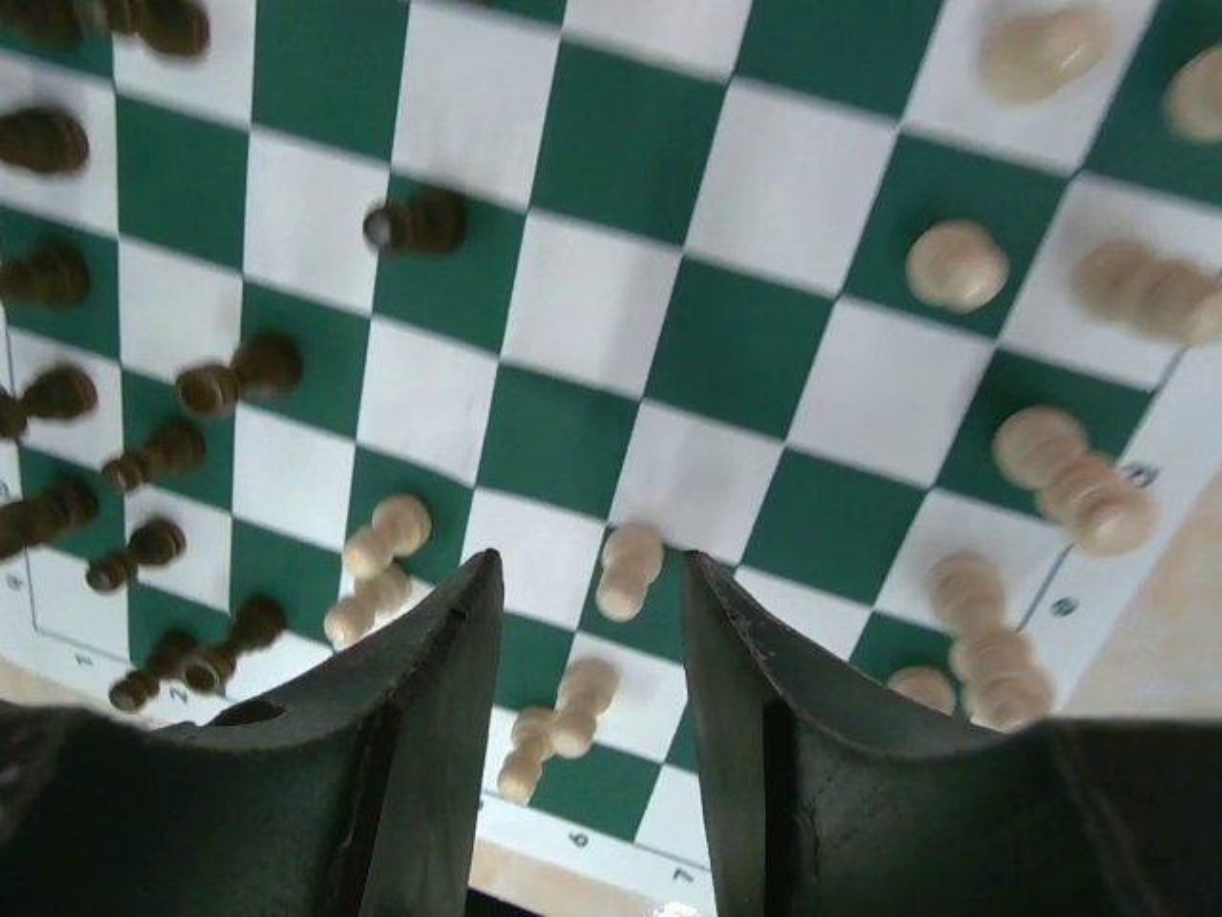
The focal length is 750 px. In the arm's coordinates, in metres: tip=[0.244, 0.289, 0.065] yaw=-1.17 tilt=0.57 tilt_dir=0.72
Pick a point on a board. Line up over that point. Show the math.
Board: at (631, 136)
Where the gripper would land: (633, 479)
Gap right in the image: about -0.001 m
Gap up in the image: about 0.083 m
Image right, in the arm's axes = (cos(yaw), sin(yaw)) = (cos(-1.17), sin(-1.17)) = (0.390, -0.921)
Image up, in the arm's axes = (-sin(yaw), cos(yaw)) = (0.921, 0.390)
Move = gap right * image right + gap up * image up = -0.001 * (0.390, -0.921) + 0.083 * (0.921, 0.390) = (0.076, 0.033) m
New position = tip + move = (0.244, 0.289) + (0.076, 0.033) = (0.320, 0.322) m
Length of the move = sqrt(0.076^2 + 0.033^2) = 0.083 m
Already lined up (within 0.02 m)? 0.083 >= 0.02, so no
